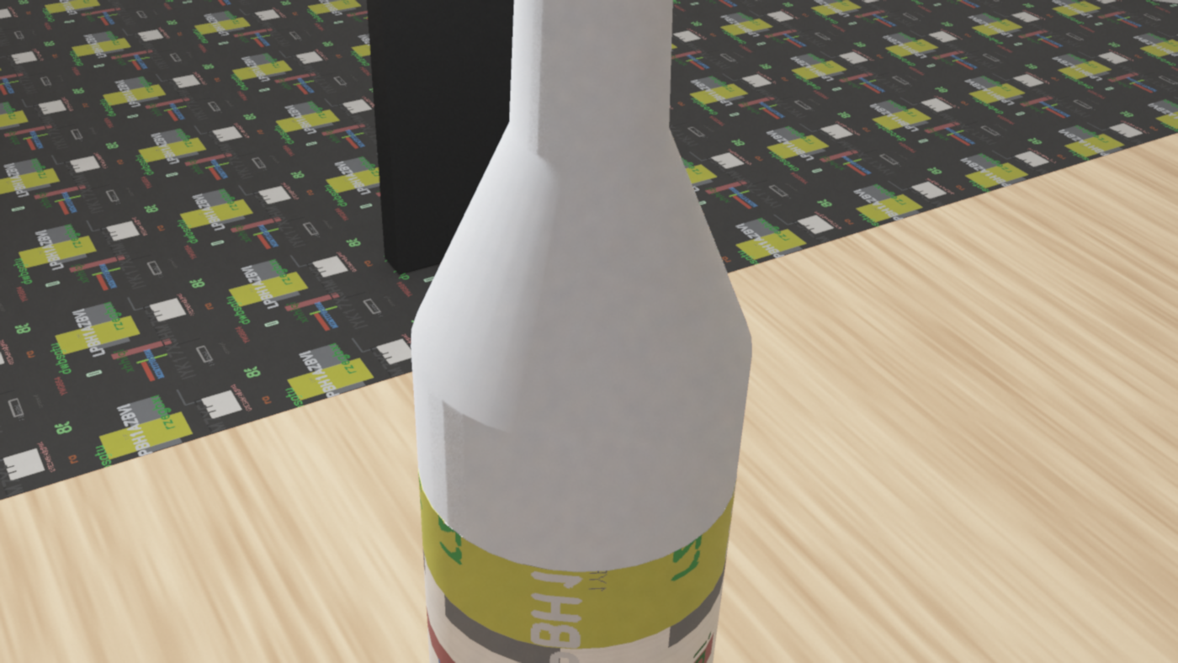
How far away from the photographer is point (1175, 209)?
0.726 metres

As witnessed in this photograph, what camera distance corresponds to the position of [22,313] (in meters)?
1.737

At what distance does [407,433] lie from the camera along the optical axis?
0.549 meters

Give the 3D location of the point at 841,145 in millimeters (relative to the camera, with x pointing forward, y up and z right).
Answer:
(2209, 315, 426)

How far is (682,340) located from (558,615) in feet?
0.235

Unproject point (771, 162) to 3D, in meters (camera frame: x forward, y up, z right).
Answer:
(2.149, 0.278, 0.300)

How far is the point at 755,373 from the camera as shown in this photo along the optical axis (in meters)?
0.590

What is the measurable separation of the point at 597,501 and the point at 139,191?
6.197 ft

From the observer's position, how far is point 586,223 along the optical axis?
0.252 m

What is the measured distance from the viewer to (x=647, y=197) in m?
0.254

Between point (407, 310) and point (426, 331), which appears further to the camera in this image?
point (407, 310)

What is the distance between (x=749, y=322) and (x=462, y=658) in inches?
13.29

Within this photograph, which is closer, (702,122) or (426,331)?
(426,331)

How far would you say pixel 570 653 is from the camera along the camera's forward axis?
0.297m

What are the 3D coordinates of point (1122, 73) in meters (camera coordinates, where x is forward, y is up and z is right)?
(2.487, 0.491, 1.015)

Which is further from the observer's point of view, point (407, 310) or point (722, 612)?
point (407, 310)

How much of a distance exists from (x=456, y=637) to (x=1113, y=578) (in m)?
0.293

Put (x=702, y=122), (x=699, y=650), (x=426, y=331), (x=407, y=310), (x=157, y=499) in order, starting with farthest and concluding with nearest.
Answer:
1. (x=702, y=122)
2. (x=407, y=310)
3. (x=157, y=499)
4. (x=699, y=650)
5. (x=426, y=331)

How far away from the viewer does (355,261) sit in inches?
73.49

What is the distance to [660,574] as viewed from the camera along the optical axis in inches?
11.38

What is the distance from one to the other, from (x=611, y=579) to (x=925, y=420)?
317 millimetres

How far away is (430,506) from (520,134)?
9.3cm

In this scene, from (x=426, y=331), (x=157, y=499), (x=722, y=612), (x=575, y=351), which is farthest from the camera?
(x=157, y=499)
